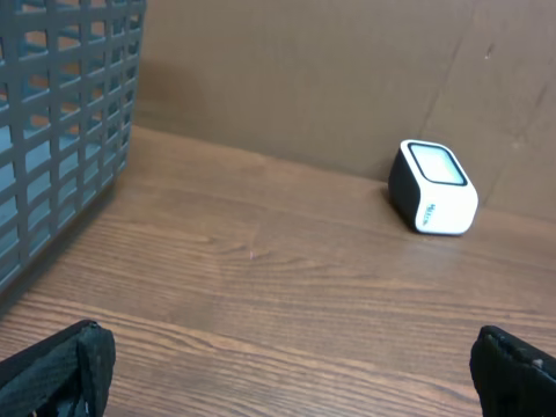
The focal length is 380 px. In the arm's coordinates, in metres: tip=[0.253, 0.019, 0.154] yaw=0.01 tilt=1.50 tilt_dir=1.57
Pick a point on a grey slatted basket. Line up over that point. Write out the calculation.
Grey slatted basket: pixel (28, 61)
Where the gripper would land: below the picture
Gap right in the picture ≈ -0.149 m
Gap up in the picture ≈ 0.150 m
Picture right, in the arm's axes = (cos(yaw), sin(yaw)) = (cos(0.01), sin(0.01)) = (1.000, 0.010)
Picture up, in the arm's axes = (-sin(yaw), cos(yaw)) = (-0.010, 1.000)
Move = gap right × picture right + gap up × picture up = -0.149 × (1.000, 0.010) + 0.150 × (-0.010, 1.000) = (-0.150, 0.149) m
Goal = tip + move = (0.253, 0.019) + (-0.150, 0.149) = (0.103, 0.168) m
Distance to move = √((-0.150)² + 0.149²) = 0.211 m
Already lined up (within 0.02 m)? 0.211 ≥ 0.02, so no
